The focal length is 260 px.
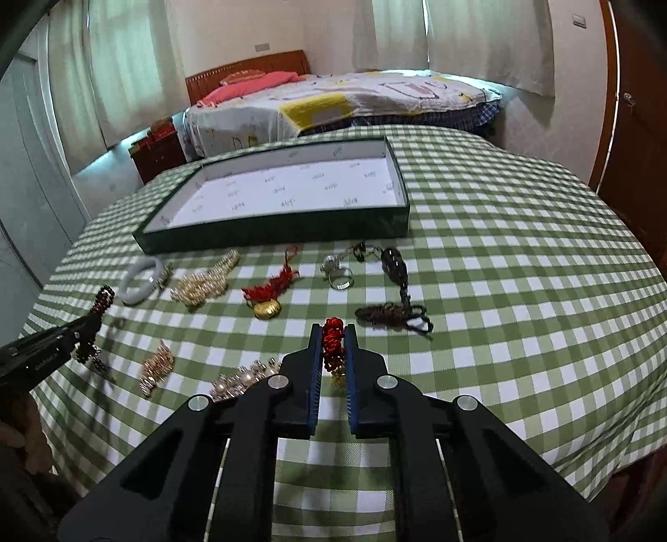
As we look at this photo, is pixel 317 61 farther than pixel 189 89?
Yes

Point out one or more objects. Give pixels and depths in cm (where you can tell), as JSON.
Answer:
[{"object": "dark cord pendant", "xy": [394, 308]}, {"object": "red knotted cord charm", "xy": [333, 343]}, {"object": "gold brooch", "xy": [157, 369], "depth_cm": 15.6}, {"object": "ring", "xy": [339, 274]}, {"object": "red-and-gold charm", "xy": [266, 297], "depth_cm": 19.5}, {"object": "pearl brooch", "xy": [243, 377], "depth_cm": 14.6}]

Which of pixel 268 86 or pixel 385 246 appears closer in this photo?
pixel 385 246

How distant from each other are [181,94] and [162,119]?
305mm

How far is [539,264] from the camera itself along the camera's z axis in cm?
18.7

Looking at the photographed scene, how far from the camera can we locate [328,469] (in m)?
0.11

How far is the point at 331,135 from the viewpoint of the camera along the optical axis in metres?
0.54

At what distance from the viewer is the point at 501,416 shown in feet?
0.36

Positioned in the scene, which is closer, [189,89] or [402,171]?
[402,171]

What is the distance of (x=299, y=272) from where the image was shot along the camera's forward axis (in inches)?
8.60

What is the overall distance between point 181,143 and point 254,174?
2.16m

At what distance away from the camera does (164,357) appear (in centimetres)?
16.3

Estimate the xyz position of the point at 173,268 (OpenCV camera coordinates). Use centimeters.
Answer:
(-17.9, -0.1, 24.9)

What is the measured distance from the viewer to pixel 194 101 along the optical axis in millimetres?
1786

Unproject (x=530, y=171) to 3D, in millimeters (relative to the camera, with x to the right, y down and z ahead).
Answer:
(342, -169, 326)

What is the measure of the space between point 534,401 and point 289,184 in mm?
361

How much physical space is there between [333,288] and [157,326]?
0.547ft

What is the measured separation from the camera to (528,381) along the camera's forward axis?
0.12 meters
